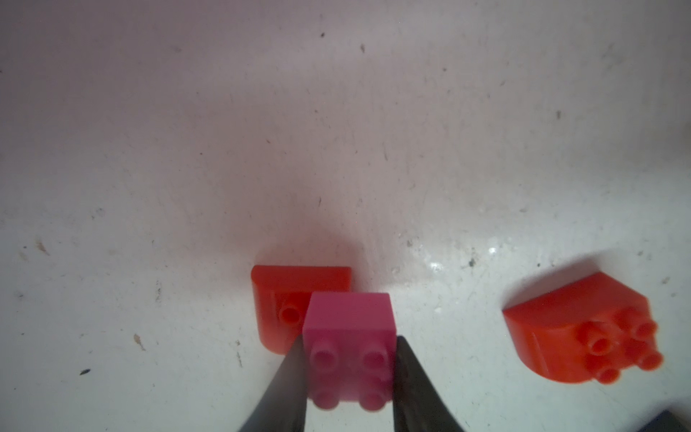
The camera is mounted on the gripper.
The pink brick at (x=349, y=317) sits 2 cm from the gripper's fingertips.
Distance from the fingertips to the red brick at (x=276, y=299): 4 cm.
